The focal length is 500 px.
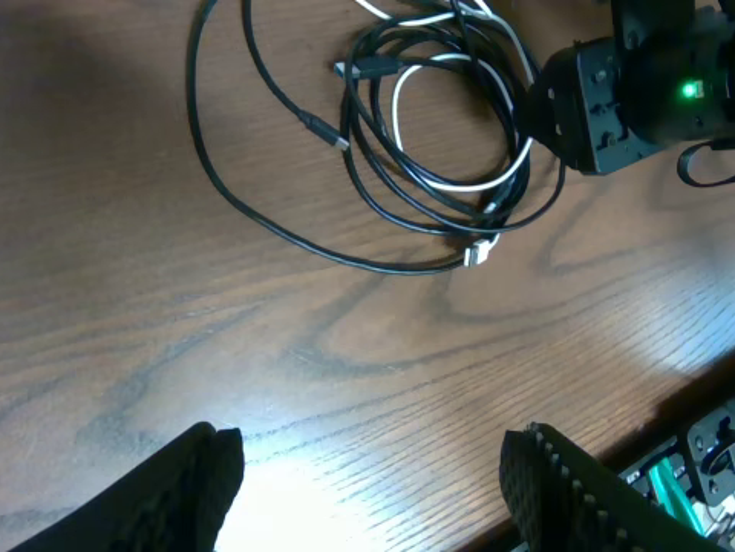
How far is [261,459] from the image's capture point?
28.6 cm

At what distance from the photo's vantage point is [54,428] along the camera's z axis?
0.249 metres

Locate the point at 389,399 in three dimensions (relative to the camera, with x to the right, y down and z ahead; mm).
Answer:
(14, 79, 318)

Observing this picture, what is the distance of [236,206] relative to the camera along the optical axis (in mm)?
291

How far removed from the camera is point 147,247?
0.894 feet

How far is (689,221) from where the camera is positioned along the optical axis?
1.451 feet

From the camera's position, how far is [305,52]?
12.46 inches

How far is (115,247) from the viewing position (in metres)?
0.266

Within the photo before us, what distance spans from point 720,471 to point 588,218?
0.227 m

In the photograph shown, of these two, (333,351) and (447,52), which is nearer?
(333,351)

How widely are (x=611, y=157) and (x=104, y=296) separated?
27.3cm

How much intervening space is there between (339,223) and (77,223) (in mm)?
145

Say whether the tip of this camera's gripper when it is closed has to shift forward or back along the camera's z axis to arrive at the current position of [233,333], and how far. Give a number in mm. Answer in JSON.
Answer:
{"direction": "forward", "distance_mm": 190}

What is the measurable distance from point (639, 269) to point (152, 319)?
1.229 ft

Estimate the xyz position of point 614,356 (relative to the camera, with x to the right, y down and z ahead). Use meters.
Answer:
(0.198, 0.064, 0.394)

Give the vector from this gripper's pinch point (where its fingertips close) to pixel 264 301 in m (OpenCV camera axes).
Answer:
(-0.061, -0.019, 0.199)

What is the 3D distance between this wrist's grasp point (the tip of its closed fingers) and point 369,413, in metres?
0.224

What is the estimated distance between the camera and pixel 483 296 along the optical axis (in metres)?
0.352

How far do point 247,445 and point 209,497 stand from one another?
20.8 cm

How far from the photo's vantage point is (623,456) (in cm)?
38.9

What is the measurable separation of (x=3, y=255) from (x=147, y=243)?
6.6 centimetres

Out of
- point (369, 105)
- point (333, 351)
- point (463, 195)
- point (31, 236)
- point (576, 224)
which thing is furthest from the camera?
point (576, 224)

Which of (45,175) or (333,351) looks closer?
(45,175)

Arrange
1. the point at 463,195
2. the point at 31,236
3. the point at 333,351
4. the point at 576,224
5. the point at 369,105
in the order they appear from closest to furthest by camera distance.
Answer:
the point at 31,236 < the point at 333,351 < the point at 369,105 < the point at 463,195 < the point at 576,224

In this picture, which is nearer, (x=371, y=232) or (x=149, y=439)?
(x=149, y=439)

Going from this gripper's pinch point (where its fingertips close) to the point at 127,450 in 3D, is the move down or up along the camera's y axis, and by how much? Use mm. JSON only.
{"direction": "down", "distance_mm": 57}

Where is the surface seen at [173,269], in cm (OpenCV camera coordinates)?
(-10.7, -0.4, 27.6)
